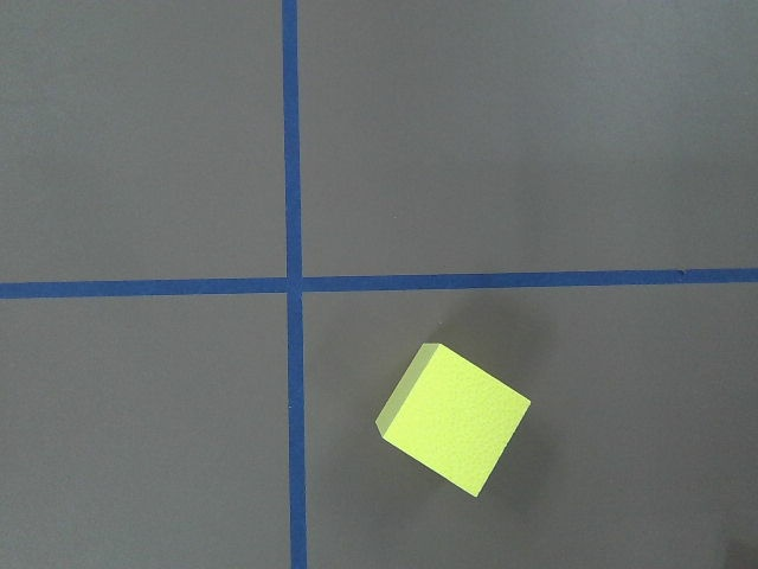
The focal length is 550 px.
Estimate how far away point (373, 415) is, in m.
0.358
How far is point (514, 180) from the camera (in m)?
0.375
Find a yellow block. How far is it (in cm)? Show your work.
Location: (448, 414)
Opposite edges: (423, 462), (481, 370)
Span in pixels = √((481 − 423)² + (462 − 370)²) = 109 px
Real span ≈ 5.9 cm
Distance from the camera = focal length × real span / span in pixels = 550 × 5.9 / 109 = 29.8 cm
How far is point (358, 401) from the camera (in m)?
0.357
